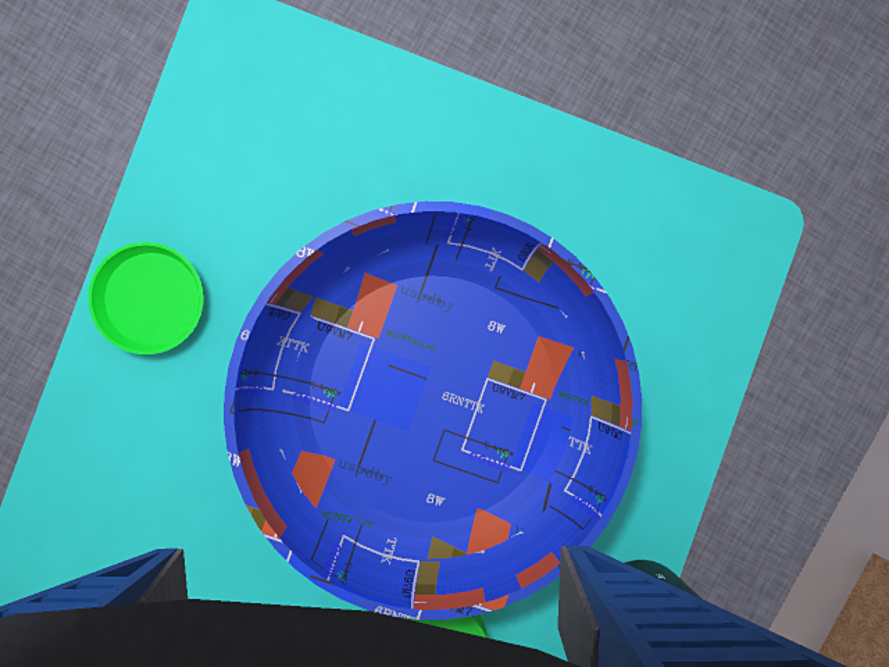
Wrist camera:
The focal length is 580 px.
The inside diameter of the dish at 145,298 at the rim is 2.1 inches.
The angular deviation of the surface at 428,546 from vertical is 45°.
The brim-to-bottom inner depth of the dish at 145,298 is 0.3 inches.
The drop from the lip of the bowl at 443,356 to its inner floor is 1.7 inches.
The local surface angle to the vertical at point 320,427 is 89°.
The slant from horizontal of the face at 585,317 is 67°.
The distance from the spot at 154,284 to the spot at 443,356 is 6.0 inches.
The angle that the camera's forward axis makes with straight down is 3°.
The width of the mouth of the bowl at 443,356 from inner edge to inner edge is 6.9 inches.
